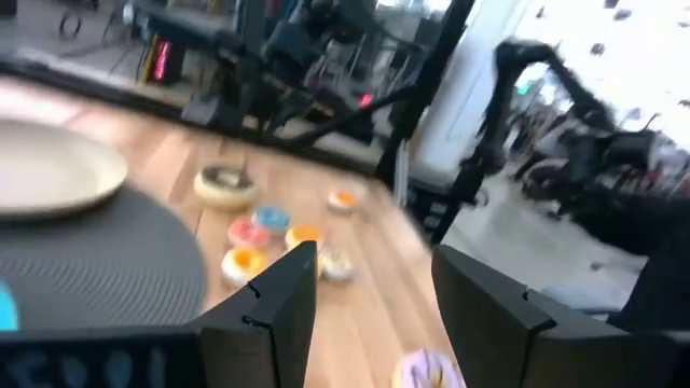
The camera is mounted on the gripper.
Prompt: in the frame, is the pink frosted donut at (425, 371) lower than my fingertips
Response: Yes.

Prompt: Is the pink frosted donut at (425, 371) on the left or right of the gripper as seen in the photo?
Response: Right, as far as I can tell.

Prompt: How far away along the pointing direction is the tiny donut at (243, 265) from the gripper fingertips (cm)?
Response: About 20.8cm.

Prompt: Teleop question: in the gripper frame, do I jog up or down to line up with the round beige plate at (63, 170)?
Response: It's down.

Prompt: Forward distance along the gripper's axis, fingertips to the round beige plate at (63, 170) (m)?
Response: 0.276m.

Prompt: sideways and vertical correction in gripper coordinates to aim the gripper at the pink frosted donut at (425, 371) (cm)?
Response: It's 5.5cm right and 18.7cm down.

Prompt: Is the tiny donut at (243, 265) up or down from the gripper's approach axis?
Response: It's down in the gripper's frame.

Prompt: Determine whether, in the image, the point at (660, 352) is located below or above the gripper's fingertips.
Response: In the image, the point at (660, 352) is below the gripper's fingertips.

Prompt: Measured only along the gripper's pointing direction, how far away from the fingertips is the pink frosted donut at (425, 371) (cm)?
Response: Estimated 13.3cm.

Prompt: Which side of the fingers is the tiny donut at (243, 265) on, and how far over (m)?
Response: My estimate is 0.116m left.

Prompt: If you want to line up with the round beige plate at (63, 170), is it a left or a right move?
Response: I'd say left.

